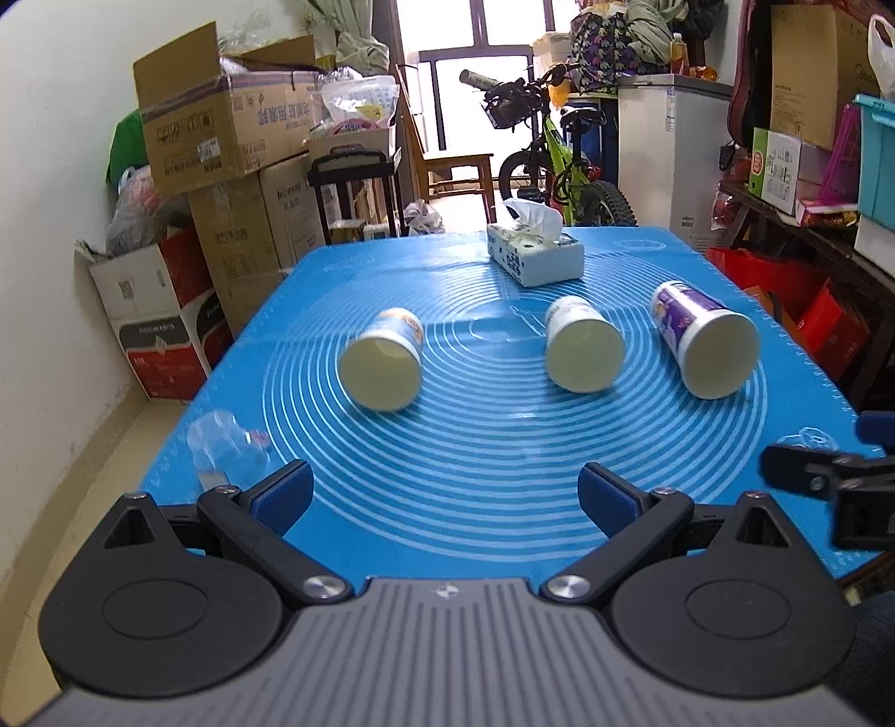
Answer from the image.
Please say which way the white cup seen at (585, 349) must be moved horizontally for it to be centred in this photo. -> left
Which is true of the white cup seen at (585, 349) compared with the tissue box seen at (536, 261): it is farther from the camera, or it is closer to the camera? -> closer
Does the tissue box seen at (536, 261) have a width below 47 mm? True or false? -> False
